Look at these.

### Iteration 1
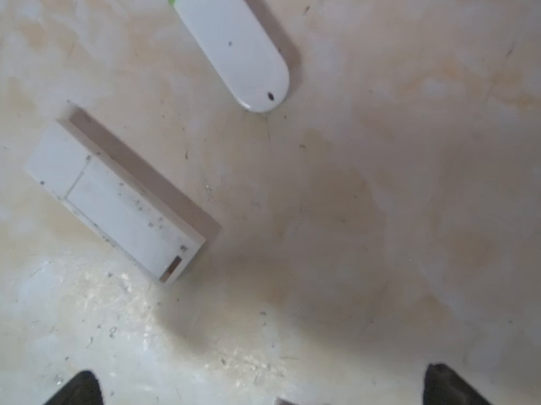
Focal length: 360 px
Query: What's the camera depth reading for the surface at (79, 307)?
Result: Roughly 12.0 centimeters.
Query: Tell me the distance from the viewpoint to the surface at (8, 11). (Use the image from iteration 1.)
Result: Maybe 10.6 centimeters.

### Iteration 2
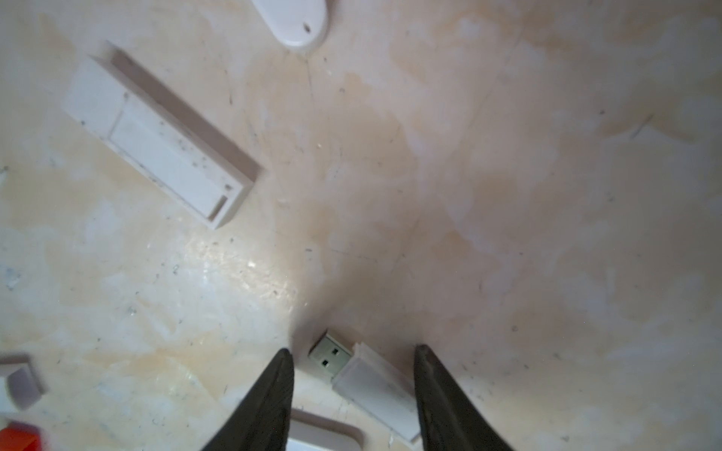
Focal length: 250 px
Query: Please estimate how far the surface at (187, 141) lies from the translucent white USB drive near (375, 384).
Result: Best guess: 10.1 centimeters.

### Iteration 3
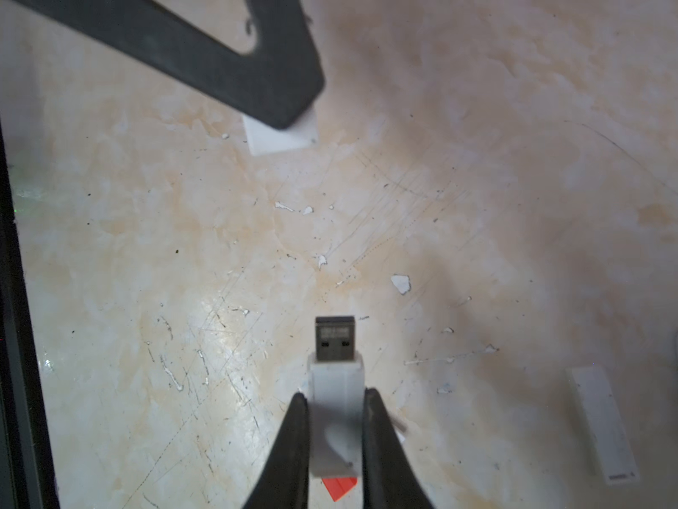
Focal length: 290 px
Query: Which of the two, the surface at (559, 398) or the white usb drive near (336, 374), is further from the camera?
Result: The surface at (559, 398) is further away.
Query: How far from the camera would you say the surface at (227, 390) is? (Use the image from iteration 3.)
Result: It's roughly 19.0 centimeters from the lens.
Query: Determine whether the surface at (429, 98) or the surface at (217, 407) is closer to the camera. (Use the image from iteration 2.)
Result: Going with the surface at (429, 98).
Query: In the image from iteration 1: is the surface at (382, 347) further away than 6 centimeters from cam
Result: Yes.
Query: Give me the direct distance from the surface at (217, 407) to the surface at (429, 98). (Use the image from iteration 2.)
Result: They're about 13.9 centimeters apart.
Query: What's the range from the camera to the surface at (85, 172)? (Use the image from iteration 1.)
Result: I'd estimate 10.5 centimeters.
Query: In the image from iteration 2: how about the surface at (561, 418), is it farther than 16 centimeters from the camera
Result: No.
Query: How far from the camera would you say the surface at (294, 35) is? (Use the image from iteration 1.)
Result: It's about 10.1 centimeters away.
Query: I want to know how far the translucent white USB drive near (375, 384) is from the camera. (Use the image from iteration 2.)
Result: Somewhere near 9.5 centimeters.
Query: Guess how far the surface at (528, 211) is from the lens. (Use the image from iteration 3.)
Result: Estimated at 19.5 centimeters.
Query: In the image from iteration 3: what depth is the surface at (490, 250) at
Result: 19.2 centimeters, roughly.
